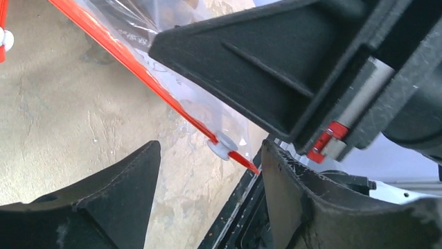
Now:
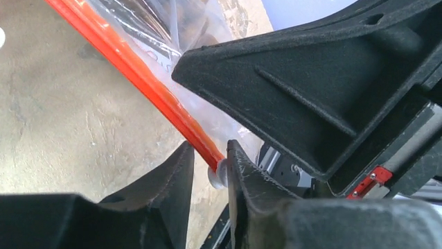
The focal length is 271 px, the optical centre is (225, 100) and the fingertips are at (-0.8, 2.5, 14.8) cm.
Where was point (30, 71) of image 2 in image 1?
[37, 74]
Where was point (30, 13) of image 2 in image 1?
[37, 23]
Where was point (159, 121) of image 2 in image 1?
[157, 120]
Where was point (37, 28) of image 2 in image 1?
[43, 36]
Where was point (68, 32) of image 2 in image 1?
[71, 39]
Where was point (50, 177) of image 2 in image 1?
[55, 170]
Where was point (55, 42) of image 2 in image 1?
[60, 48]
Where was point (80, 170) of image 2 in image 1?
[83, 164]
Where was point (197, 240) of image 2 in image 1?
[197, 235]
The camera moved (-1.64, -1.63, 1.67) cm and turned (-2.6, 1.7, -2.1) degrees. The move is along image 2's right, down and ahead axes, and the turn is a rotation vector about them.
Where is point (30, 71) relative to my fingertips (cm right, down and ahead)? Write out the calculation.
Match in image 1: (37, 74)
Lens distortion: small
Corrected for the turn = (37, 74) rotated by (2.6, -1.7, 2.1) degrees = (25, 54)
Shift in y = 54 - 71 = -17 px
Pixels from centre = 54 - 100 = -46 px
Depth = (focal length × move down - pixels from centre × move ahead) / shift = (271 × (-1.63) - (-46) × 1.67) / (-17) = (-441.73 - (-76.82)) / (-17) = -364.91 / (-17) = 21.5 cm
Right of the camera ≈ -15.8 cm
Down from the camera ≈ -2.3 cm
From the fingertips = (right, down, depth) - fingertips = (-15.8, -2.3, 21.5) - (-0.8, 2.5, 14.8) = (-15.0, -4.8, 6.7) cm
If I closed now, would that point be between the fingertips? no
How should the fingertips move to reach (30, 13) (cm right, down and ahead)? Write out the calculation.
Match in image 1: (37, 23)
Lens distortion: small
Corrected for the turn = (37, 23) rotated by (2.6, -1.7, 2.1) degrees = (25, 0)
Shift in y = 0 - 13 = -13 px
Pixels from centre = 0 - 100 = -100 px
Depth = (focal length × move down - pixels from centre × move ahead) / shift = (271 × (-1.63) - (-100) × 1.67) / (-13) = (-441.73 - (-167)) / (-13) = -274.73 / (-13) = 21.1 cm
Right of the camera ≈ -15.4 cm
Down from the camera ≈ -6.9 cm
From the fingertips = (right, down, depth) - fingertips = (-15.4, -6.9, 21.1) - (-0.8, 2.5, 14.8) = (-14.6, -9.4, 6.3) cm
If I closed now, would that point be between the fingertips? no
